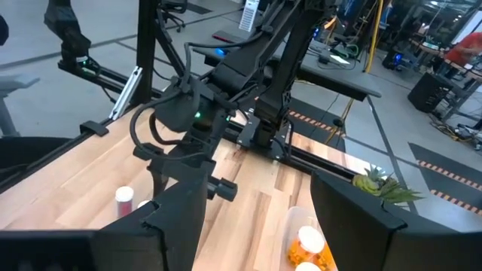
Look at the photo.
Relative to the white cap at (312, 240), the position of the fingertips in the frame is higher.
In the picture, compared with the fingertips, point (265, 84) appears higher.
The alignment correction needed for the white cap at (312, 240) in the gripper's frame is 11.2 cm to the right and 24.9 cm down.
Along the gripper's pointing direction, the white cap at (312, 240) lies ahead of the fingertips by 22.5 cm.
